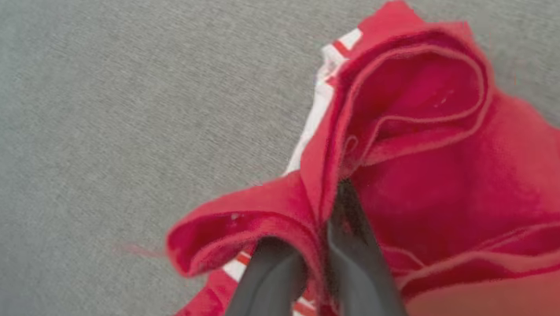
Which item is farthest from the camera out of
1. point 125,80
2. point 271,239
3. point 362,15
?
point 125,80

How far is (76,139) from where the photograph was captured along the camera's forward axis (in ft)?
0.754

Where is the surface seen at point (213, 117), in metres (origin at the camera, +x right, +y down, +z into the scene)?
(-0.033, -0.020, 0.196)

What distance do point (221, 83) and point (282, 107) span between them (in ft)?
0.124

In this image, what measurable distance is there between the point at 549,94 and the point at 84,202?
23.3 cm

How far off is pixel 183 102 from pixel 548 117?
169 millimetres

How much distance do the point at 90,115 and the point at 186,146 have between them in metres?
0.072

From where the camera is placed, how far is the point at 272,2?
0.645 ft

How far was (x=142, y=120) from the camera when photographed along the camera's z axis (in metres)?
0.212

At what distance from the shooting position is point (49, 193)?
23.4 cm

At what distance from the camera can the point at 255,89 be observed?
0.621ft

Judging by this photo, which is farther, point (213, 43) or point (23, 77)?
point (23, 77)

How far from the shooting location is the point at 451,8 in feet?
0.533

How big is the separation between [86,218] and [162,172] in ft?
0.177

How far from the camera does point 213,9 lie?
0.688 ft

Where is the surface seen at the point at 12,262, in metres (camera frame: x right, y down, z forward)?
(-0.158, 0.061, 0.243)

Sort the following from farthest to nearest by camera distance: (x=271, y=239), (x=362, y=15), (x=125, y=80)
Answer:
(x=125, y=80) > (x=362, y=15) > (x=271, y=239)

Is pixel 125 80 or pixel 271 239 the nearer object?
pixel 271 239

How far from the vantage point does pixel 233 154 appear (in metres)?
0.187

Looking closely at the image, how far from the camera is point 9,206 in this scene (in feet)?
0.815

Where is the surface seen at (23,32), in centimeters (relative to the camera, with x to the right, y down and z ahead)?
(-17.8, -8.7, 26.9)

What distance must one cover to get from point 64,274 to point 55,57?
0.133 metres

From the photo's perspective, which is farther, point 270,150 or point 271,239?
point 270,150
